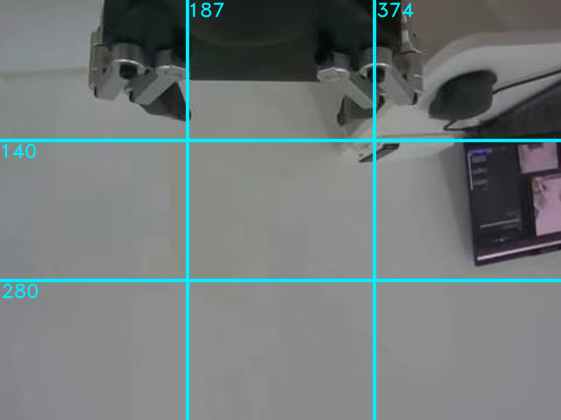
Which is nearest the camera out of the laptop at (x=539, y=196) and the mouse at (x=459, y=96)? the mouse
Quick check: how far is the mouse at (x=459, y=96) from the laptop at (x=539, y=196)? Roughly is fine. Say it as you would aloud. forty-five centimetres
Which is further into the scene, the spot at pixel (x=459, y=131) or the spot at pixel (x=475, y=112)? the spot at pixel (x=459, y=131)
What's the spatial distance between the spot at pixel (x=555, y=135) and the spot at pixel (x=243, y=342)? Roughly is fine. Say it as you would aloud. seventy-four centimetres
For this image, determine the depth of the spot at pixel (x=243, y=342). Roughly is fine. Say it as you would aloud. sixty-three centimetres
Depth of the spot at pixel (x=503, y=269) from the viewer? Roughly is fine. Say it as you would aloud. seventy-six centimetres
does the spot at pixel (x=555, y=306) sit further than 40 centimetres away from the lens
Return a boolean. true
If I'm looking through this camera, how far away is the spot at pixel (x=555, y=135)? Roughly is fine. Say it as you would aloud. seventy-six centimetres
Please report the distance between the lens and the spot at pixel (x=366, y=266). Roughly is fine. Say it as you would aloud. seventy centimetres
